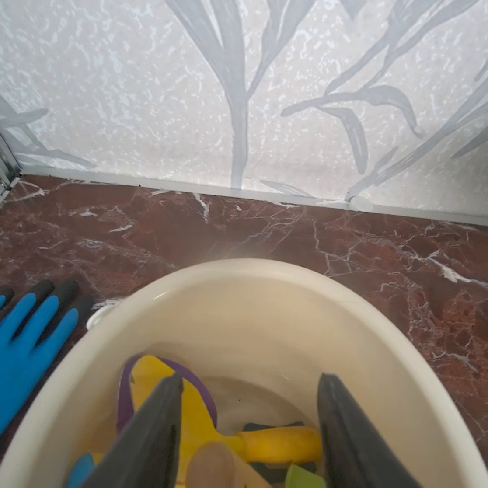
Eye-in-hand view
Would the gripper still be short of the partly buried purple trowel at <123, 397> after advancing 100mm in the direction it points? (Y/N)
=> N
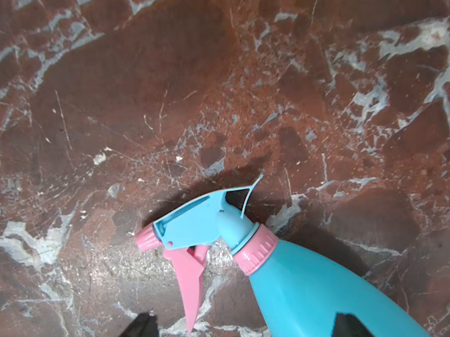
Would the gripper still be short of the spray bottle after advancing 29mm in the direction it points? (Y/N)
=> Y
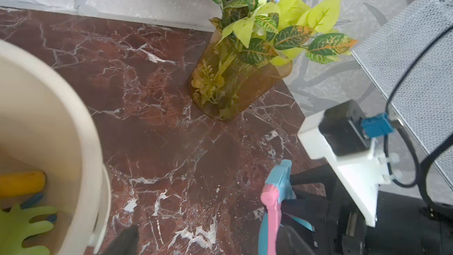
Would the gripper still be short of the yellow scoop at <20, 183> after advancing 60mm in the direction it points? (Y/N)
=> Y
